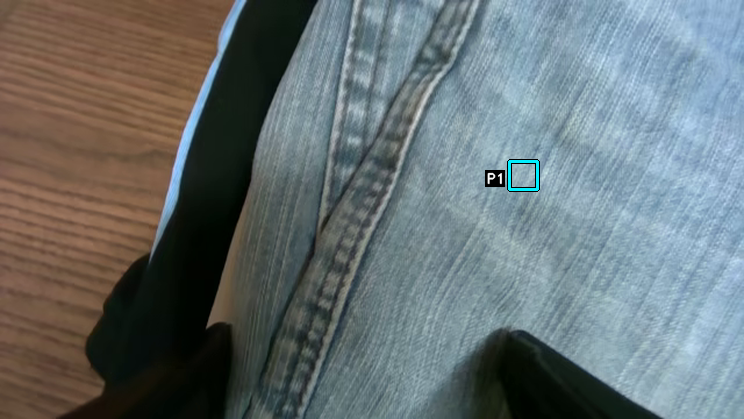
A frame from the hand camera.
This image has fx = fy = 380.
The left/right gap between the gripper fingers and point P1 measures 36 millimeters to the right.
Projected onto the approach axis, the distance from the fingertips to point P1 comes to 12 millimeters.
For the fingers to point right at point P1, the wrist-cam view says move up.
